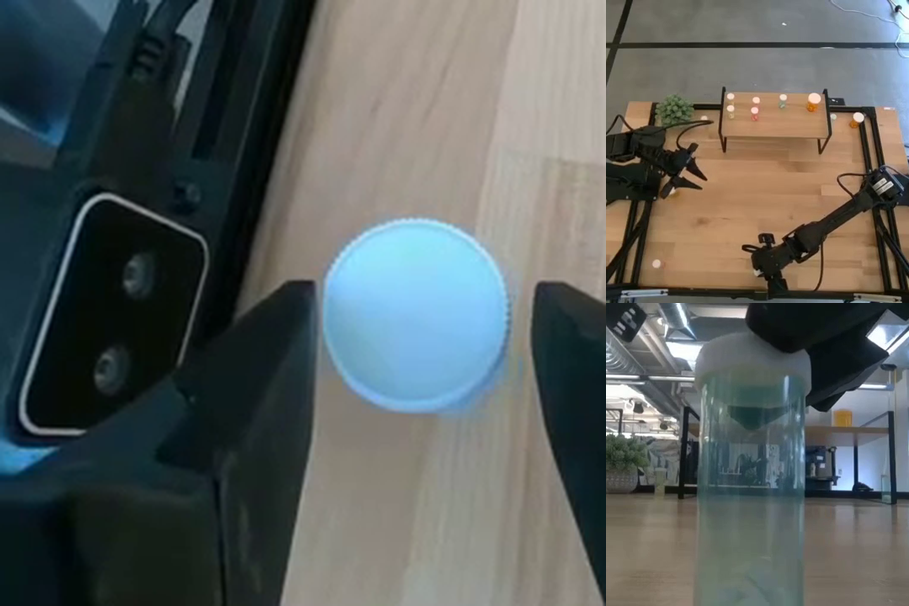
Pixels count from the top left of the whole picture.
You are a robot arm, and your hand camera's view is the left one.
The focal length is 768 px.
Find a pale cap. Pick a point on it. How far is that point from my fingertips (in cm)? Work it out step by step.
Where the fingertips would meet: at (428, 324), depth ≈ 10.9 cm
Pale cap: at (414, 316), depth ≈ 10.7 cm
Forward = object depth - fingertip depth = 10.7 - 10.9 = -0.2 cm
Right of the fingertips ≈ -0.2 cm
Down from the fingertips ≈ -0.1 cm
Distance = √(forward² + right² + down²) = √((-0.2)² + (-0.2)² + (-0.1)²) = 0.3 cm
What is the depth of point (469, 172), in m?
0.17
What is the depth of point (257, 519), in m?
0.07
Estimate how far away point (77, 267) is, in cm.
12.8
